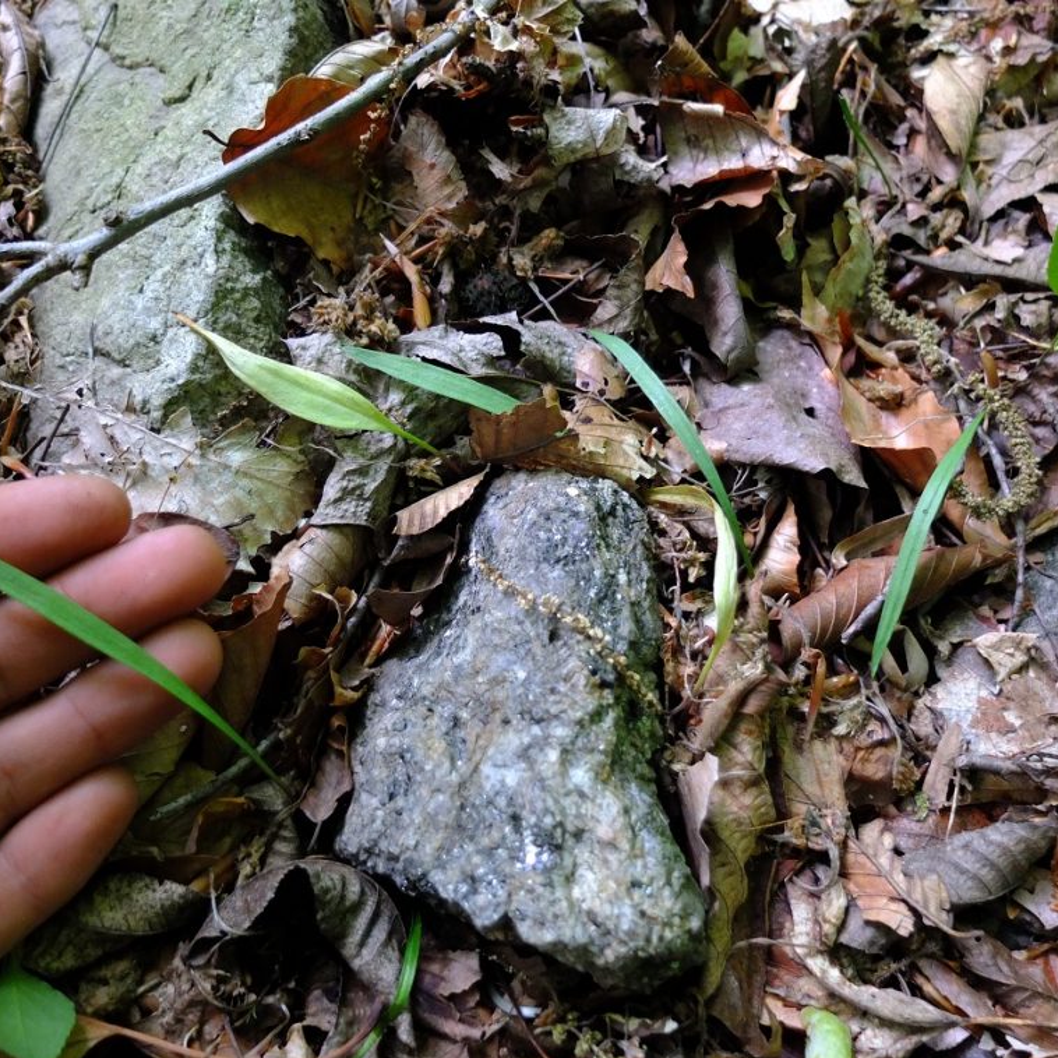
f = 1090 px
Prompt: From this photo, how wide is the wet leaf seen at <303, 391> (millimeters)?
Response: 10 mm.

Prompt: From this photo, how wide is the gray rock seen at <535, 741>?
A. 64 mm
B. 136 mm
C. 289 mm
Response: A.

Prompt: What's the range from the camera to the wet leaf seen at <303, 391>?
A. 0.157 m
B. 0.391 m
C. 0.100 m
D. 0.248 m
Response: D.

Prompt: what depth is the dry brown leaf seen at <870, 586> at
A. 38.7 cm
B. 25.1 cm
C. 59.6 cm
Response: B.

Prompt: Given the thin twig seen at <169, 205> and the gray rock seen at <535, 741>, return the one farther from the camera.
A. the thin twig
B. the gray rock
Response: A.

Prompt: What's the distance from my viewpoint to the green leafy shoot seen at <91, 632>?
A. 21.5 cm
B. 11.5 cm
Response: A.

